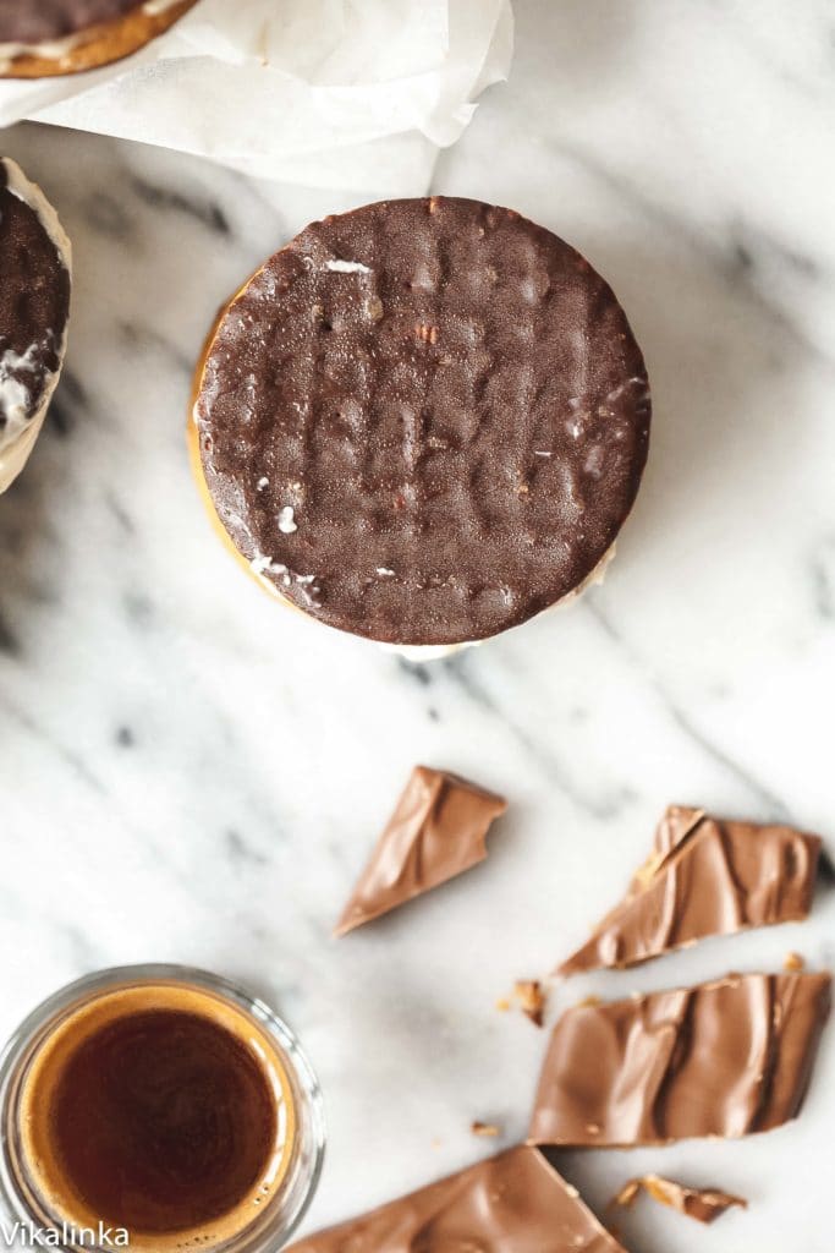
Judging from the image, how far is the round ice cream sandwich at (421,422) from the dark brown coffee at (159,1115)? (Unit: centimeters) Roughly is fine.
Around 12 centimeters.
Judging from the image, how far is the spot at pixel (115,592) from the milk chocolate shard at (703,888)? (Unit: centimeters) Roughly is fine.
Around 11 centimeters.
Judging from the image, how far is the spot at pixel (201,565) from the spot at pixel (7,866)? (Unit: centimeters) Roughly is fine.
Around 6 centimeters.
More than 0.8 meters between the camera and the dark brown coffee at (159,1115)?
No.
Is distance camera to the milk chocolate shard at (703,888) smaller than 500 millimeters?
Yes.
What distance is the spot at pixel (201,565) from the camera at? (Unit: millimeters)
Around 348 millimeters.
